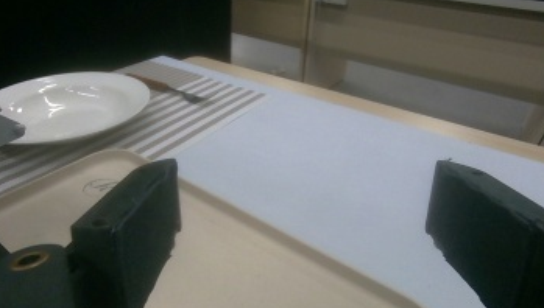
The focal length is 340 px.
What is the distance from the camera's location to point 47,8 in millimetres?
586

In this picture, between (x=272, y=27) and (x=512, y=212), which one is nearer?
(x=512, y=212)

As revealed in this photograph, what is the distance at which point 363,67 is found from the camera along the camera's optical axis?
1.797 m

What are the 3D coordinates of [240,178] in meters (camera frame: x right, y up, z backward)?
(-0.035, -0.027, -0.383)

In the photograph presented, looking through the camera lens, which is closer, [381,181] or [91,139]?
[381,181]

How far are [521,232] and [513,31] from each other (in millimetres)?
1704

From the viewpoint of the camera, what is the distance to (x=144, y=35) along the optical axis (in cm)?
78.4

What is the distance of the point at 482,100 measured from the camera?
1.613m

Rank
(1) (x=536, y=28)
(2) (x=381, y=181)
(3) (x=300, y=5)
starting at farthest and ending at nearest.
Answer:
(3) (x=300, y=5) → (1) (x=536, y=28) → (2) (x=381, y=181)

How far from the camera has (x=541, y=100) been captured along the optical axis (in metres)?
1.466

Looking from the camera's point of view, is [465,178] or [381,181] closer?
[465,178]

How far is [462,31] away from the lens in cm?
147.2

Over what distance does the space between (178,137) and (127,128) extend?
7.7 centimetres

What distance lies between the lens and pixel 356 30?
1.687 metres

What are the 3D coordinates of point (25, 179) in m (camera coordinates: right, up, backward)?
(-0.265, -0.028, -0.362)

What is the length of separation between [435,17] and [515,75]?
426 mm

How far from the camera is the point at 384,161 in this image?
0.423 m

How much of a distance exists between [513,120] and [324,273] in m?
1.744

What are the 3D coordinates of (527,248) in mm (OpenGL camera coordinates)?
(53, -19, -69)

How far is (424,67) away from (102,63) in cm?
144.0

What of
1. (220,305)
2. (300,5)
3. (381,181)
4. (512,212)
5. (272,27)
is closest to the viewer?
(512,212)

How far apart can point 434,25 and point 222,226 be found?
156.6 cm

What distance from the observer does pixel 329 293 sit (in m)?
0.259
